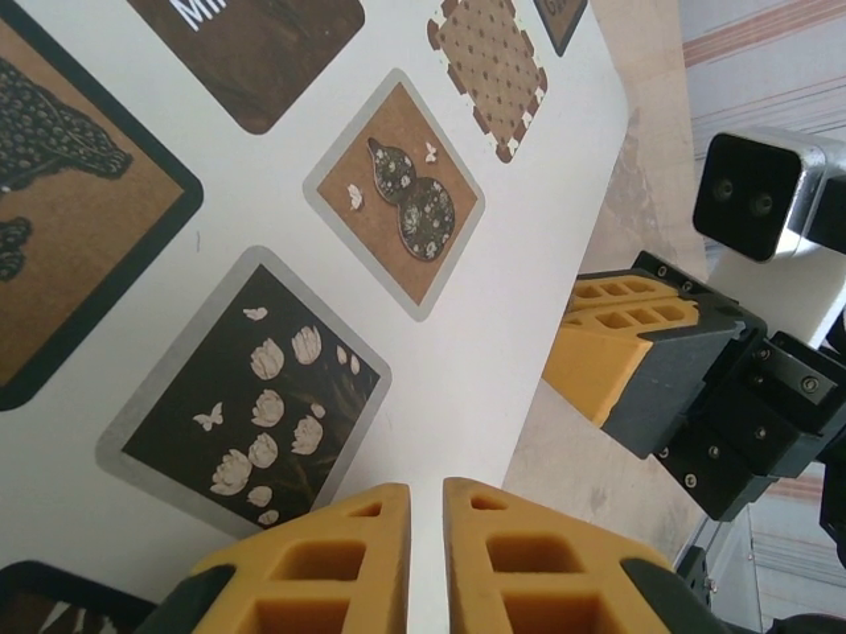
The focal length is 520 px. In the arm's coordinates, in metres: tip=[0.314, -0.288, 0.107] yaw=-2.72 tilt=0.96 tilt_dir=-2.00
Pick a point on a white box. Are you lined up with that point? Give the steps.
White box: at (529, 198)
Spot straight below the gripper: (385, 492)
Gap right in the image ≈ 0.049 m
Gap up in the image ≈ 0.071 m
Image right, in the arm's axes = (cos(yaw), sin(yaw)) = (cos(-2.72), sin(-2.72)) = (-0.912, -0.409)
Image up, in the arm's axes = (-sin(yaw), cos(yaw)) = (0.409, -0.912)
Move = gap right × image right + gap up × image up = 0.049 × (-0.912, -0.409) + 0.071 × (0.409, -0.912) = (-0.016, -0.085) m
Target = tip + move = (0.314, -0.288) + (-0.016, -0.085) = (0.298, -0.373) m
Distance to move = √((-0.016)² + (-0.085)²) = 0.086 m
Lined up (within 0.02 m)? 0.086 ≥ 0.02, so no
